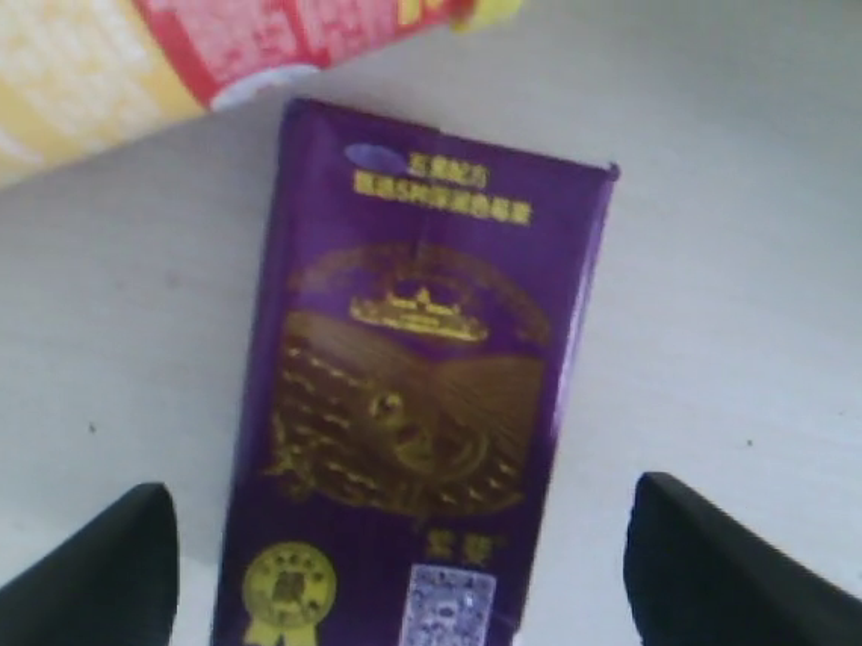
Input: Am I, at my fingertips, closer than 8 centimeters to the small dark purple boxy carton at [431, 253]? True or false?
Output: true
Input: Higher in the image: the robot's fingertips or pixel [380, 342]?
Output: pixel [380, 342]
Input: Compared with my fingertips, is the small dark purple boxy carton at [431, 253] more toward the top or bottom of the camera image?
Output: top
